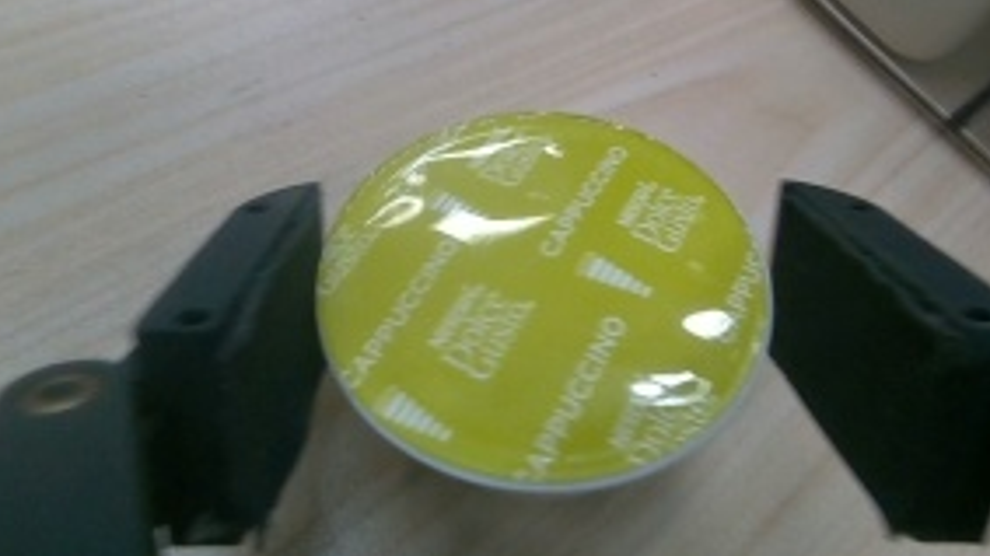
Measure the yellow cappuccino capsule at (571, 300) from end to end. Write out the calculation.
Real size ≈ 4.7 cm
Edges: (320, 300), (767, 300)
Size in the image = 767 − 320 = 447 px
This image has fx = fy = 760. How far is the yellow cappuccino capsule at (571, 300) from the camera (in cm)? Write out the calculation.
Depth = focal length × real size ÷ size in the image = 760 × 4.7 ÷ 447 = 8.0 cm
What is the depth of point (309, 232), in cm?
8.5
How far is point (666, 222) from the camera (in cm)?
8.4
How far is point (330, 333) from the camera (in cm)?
7.8
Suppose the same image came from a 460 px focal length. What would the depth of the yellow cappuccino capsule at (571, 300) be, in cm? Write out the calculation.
Depth = focal length × real size ÷ size in the image = 460 × 4.7 ÷ 447 = 4.8 cm
